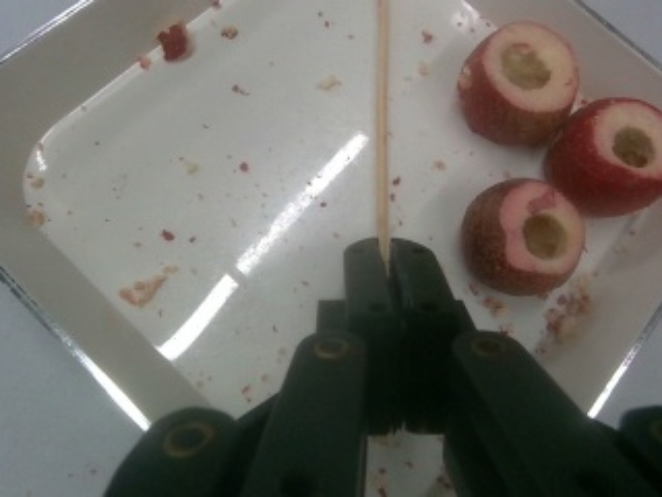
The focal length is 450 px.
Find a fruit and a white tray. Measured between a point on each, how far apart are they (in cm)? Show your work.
Fruit: at (522, 237), depth ≈ 10.2 cm
White tray: at (89, 139), depth ≈ 11.5 cm
Offset across the image ≈ 10.9 cm
Depth offset = 11.5 - 10.2 = 1.3 cm
Straight-line distance = √(offset across the image² + depth offset²) = √(10.9² + 1.3²) = 11.0 cm
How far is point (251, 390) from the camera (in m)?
0.10
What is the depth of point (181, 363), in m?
0.10
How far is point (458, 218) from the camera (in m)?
0.12
